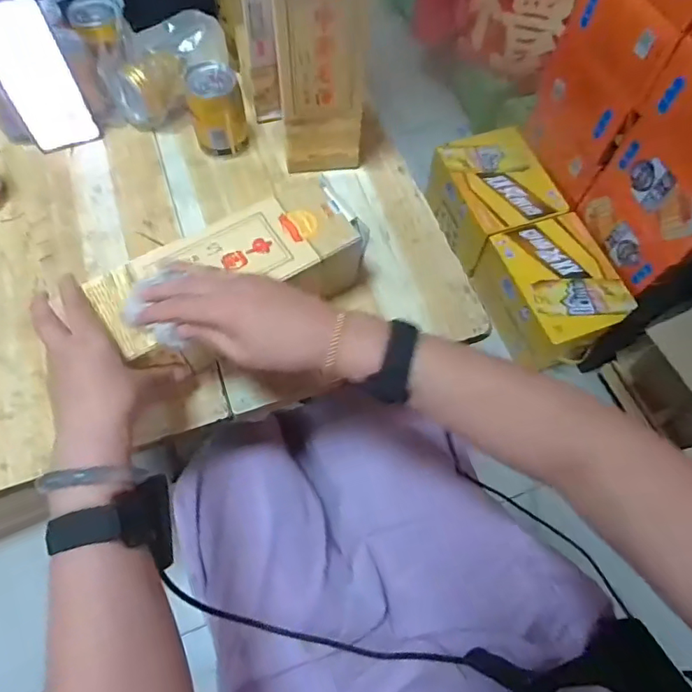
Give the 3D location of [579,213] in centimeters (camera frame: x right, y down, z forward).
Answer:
(50.4, -28.5, 109.5)

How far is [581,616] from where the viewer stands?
0.499 meters

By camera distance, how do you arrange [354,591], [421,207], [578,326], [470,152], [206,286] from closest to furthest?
[206,286], [354,591], [421,207], [578,326], [470,152]

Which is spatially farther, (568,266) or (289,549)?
(568,266)

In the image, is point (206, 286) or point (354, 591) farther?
point (354, 591)

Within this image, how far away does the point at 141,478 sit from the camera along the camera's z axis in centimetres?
37.1

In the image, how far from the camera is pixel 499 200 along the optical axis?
3.662 ft

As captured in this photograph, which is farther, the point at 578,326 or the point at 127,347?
the point at 578,326

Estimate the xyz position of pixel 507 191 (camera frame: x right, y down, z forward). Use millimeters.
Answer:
(357, -342, 1123)

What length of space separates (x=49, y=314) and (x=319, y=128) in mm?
348

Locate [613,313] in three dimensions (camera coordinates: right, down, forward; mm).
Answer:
(514, -62, 977)

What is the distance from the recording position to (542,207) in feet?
3.732

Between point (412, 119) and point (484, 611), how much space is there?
1544 mm

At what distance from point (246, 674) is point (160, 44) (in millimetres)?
707

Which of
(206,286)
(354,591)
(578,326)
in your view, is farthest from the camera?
(578,326)

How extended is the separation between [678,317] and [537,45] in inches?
29.75

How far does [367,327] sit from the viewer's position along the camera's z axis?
0.407 meters

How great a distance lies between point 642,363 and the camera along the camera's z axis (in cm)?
102.7

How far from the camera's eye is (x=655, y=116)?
0.863m

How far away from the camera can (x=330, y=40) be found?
503 mm

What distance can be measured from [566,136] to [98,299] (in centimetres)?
99.5

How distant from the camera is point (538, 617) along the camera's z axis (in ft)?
1.619

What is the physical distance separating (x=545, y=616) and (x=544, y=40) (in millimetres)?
1191
